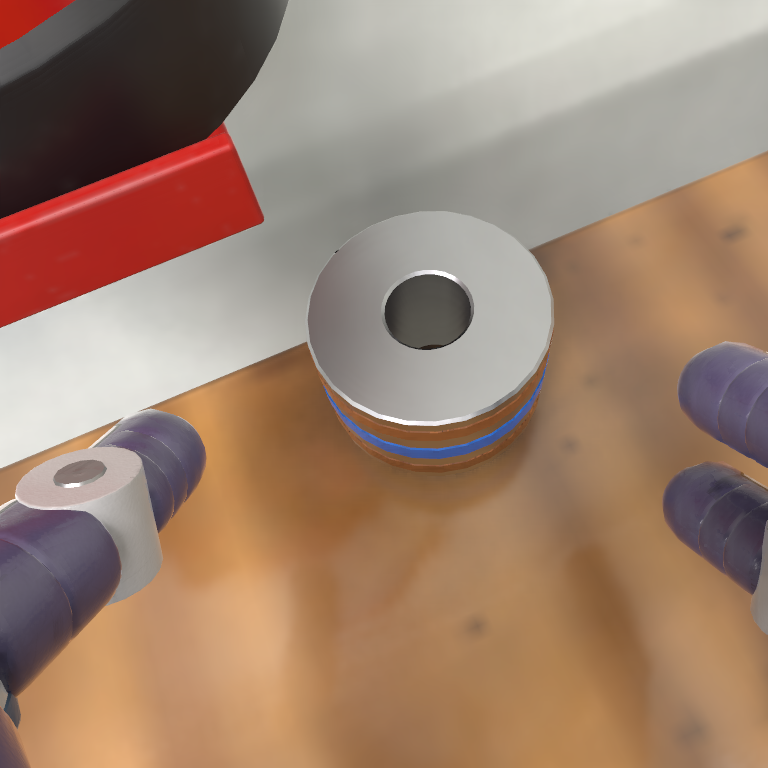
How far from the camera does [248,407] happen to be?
0.214 metres

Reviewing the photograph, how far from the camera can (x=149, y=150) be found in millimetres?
122

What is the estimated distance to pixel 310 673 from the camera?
0.179 metres

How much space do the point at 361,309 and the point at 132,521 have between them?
0.290 feet

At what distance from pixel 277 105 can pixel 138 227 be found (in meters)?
0.235

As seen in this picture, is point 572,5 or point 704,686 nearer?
point 704,686

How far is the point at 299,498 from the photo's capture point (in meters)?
0.200

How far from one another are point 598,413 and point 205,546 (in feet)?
0.389

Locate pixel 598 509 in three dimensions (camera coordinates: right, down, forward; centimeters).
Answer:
(5.8, 3.4, 18.9)

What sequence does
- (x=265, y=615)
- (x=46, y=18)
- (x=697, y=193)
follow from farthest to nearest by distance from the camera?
(x=697, y=193), (x=265, y=615), (x=46, y=18)

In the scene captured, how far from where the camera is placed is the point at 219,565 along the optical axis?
0.194 m

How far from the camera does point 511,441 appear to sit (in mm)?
194

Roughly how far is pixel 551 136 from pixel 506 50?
3.27 inches

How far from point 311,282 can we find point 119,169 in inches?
13.17

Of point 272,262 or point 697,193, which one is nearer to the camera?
point 697,193

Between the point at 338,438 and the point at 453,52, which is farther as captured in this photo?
the point at 453,52

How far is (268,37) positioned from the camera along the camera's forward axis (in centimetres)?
13.8

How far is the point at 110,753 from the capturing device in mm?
177

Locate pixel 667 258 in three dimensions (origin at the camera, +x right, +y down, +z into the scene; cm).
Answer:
(9.0, -4.0, 22.0)

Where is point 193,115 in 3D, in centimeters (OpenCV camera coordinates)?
(-3.4, -4.9, 12.6)

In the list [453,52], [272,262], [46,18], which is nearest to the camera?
[46,18]

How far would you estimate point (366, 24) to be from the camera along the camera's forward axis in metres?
0.310

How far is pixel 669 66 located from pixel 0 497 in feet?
1.360
